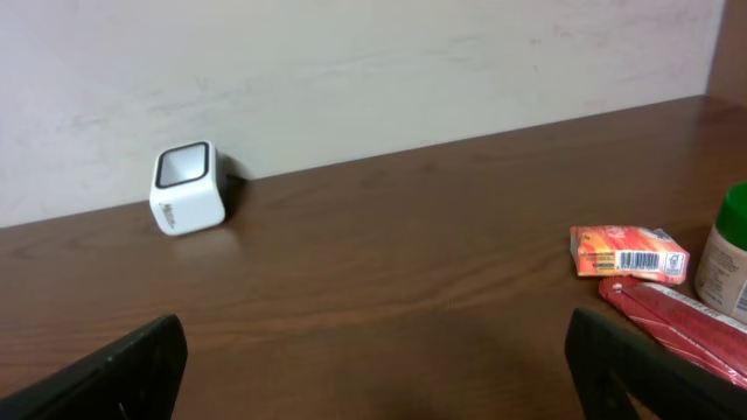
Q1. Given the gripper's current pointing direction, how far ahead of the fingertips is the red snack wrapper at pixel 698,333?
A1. Still 11.3 centimeters.

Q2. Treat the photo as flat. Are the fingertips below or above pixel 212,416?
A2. In the photo, the fingertips are above pixel 212,416.

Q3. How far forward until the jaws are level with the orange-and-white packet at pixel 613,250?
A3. 18.1 centimeters along the approach axis.

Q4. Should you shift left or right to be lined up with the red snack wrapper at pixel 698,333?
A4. I'm going with right.

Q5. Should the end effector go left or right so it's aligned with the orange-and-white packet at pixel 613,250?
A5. Right, I think.

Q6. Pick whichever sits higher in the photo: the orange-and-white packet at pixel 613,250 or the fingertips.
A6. The orange-and-white packet at pixel 613,250 is higher in the photo.

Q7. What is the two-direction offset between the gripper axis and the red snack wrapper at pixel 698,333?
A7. The sideways and vertical offset from the gripper's axis to the red snack wrapper at pixel 698,333 is 20.7 centimeters to the right and 9.9 centimeters down.

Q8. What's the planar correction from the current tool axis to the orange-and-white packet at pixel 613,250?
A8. The gripper should go 18.7 centimeters to the right and 7.9 centimeters down.

